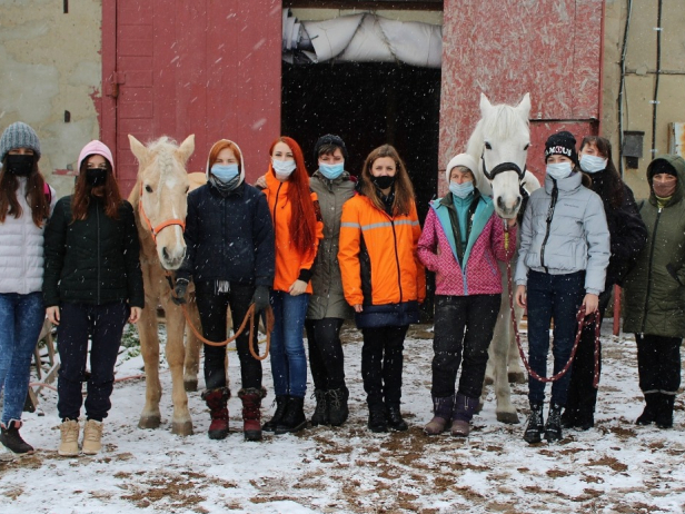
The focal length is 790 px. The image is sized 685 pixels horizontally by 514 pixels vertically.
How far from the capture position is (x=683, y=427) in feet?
15.0

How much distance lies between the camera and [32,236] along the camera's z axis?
161 inches

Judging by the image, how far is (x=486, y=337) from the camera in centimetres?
443

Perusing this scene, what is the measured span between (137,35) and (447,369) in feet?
16.7

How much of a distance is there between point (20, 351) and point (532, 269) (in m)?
2.75

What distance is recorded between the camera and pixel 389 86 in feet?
38.6

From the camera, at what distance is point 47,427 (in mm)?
4638

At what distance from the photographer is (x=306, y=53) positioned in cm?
813

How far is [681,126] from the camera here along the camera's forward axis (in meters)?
7.90

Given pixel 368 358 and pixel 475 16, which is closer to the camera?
pixel 368 358

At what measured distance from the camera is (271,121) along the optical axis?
7918 millimetres

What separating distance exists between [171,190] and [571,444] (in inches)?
101

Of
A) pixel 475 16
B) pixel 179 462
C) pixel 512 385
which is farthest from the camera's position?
pixel 475 16

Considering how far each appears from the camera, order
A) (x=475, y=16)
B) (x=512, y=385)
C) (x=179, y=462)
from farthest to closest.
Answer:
(x=475, y=16) → (x=512, y=385) → (x=179, y=462)

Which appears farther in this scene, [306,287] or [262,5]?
[262,5]

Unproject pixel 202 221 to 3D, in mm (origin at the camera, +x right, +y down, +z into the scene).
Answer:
(-766, -193, 4388)

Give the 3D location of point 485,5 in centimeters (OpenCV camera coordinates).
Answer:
(142, -250, 775)

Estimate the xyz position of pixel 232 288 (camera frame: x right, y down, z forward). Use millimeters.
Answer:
(-605, 176, 4406)

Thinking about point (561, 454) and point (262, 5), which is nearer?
point (561, 454)

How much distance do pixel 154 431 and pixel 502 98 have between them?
4947 millimetres

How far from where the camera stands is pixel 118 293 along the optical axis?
4.13 meters

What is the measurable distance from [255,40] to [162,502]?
17.8 ft

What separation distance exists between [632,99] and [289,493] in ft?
20.2
